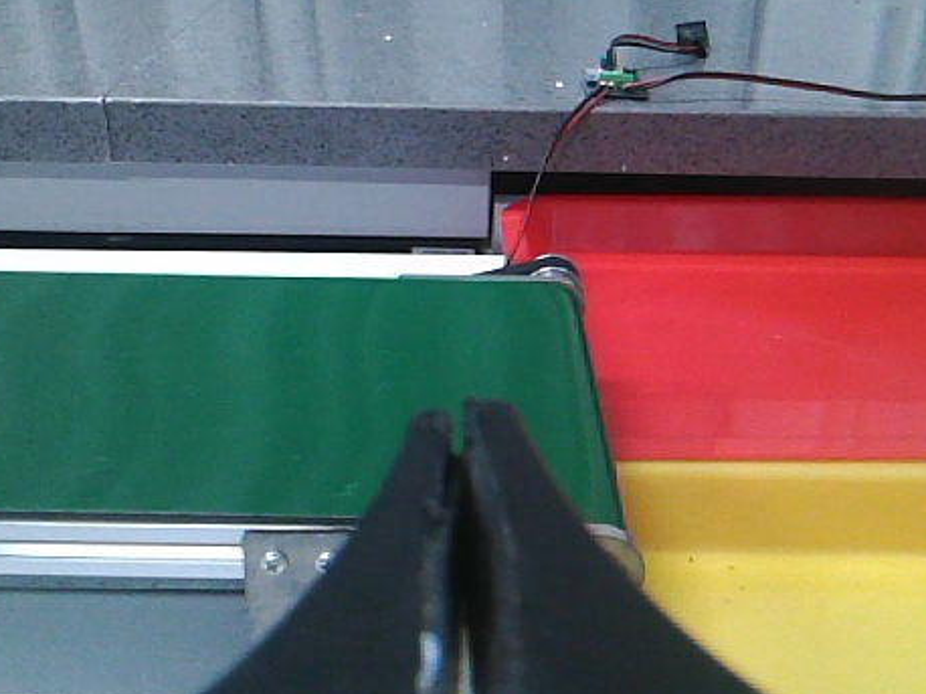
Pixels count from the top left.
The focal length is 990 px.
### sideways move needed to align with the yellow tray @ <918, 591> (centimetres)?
My estimate is 16.0 cm right.

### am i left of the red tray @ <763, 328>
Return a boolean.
true

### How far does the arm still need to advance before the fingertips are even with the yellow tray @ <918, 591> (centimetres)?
18.7 cm ahead.

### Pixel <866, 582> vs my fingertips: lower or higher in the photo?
In the photo, pixel <866, 582> appears lower than the fingertips.

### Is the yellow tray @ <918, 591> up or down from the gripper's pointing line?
You'd move down.

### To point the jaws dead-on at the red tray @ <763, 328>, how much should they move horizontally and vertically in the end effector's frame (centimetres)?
Move the gripper 15.8 cm right and 17.1 cm down.

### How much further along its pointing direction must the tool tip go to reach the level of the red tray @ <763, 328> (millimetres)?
376 mm in the pointing direction.

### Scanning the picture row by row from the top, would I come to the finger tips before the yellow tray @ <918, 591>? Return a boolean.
True.

